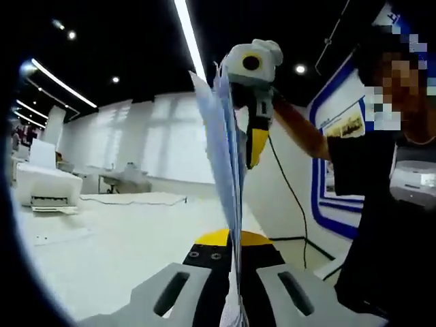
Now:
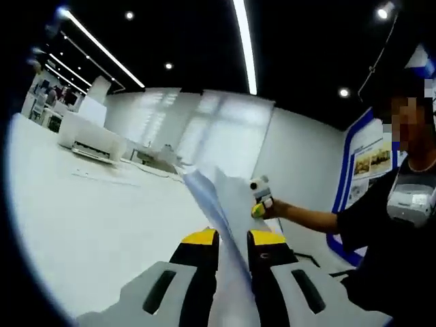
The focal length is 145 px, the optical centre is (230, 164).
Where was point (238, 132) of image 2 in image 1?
[197, 132]
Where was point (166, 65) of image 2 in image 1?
[113, 79]
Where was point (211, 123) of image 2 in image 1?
[168, 128]
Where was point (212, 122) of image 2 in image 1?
[169, 127]
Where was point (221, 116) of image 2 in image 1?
[177, 118]
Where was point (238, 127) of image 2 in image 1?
[196, 127]
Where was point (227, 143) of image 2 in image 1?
[189, 145]
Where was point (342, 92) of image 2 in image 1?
[298, 69]
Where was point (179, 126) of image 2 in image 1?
[137, 139]
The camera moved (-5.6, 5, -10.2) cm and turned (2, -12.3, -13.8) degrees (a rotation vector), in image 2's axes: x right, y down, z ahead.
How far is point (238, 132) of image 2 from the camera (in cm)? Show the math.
Match in image 1: (197, 132)
Lens distortion: small
Corrected for the turn = (197, 132) rotated by (-2, 12.3, 13.8) degrees = (236, 135)
Disparity in y = 135 − 132 = 3 px, too small to triangulate
Depth by eye ≈ 272.0 cm
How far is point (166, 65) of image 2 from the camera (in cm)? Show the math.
Match in image 1: (113, 79)
Lens distortion: too large to triangulate
Depth by eye ≈ 232.8 cm
